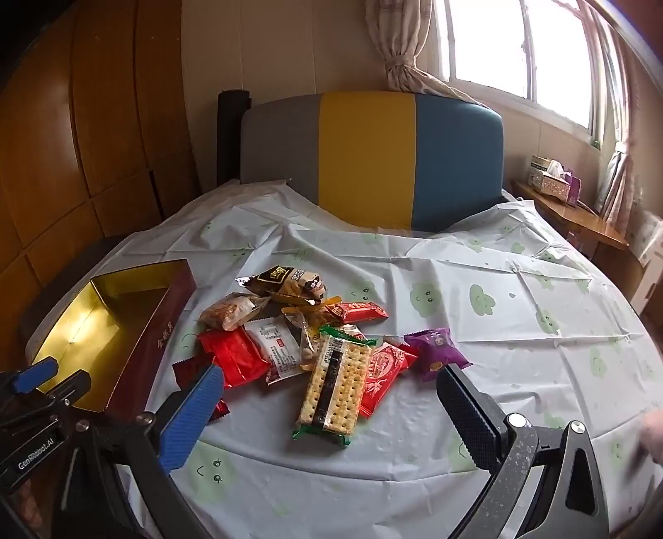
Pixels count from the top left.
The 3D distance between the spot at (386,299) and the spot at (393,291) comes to 22 mm.
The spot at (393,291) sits 357 mm from the camera.
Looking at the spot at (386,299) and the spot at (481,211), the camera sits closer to the spot at (386,299).
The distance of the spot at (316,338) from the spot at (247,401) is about 101 mm.
